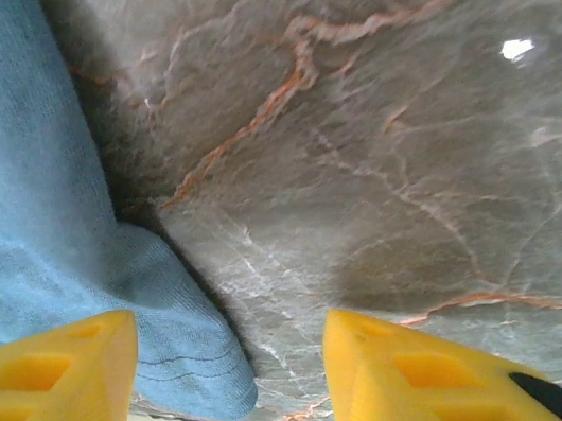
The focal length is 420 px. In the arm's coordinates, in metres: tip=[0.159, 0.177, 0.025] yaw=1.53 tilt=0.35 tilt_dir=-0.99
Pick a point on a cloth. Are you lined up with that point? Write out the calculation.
Cloth: pixel (7, 247)
Going straight down, the gripper lands at: (244, 284)
Error right in the image ~ -0.063 m
Error up in the image ~ 0.002 m
Image right, in the arm's axes = (cos(yaw), sin(yaw)) = (cos(1.53), sin(1.53)) = (0.041, 0.999)
Image up, in the arm's axes = (-sin(yaw), cos(yaw)) = (-0.999, 0.041)
Move = error right * image right + error up * image up = -0.063 * (0.041, 0.999) + 0.002 * (-0.999, 0.041) = (-0.005, -0.063) m
New position = tip + move = (0.159, 0.177) + (-0.005, -0.063) = (0.154, 0.114) m
Length of the move = sqrt((-0.005)**2 + (-0.063)**2) = 0.063 m
Lined up (within 0.02 m)? 0.063 >= 0.02, so no
